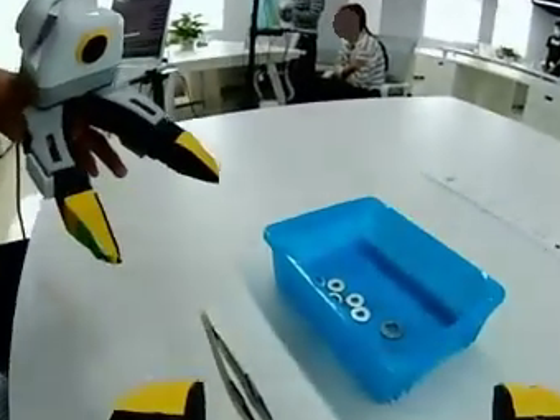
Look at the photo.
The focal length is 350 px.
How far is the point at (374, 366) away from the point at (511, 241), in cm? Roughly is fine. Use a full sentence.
From the point at (374, 366) to the point at (511, 241) it is 28 centimeters.
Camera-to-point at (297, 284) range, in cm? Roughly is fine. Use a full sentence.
The range from the camera to the point at (297, 284) is 26 centimeters.
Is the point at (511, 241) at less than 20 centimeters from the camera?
No
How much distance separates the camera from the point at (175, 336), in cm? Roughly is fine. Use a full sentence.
The depth of the point at (175, 336) is 26 centimeters.
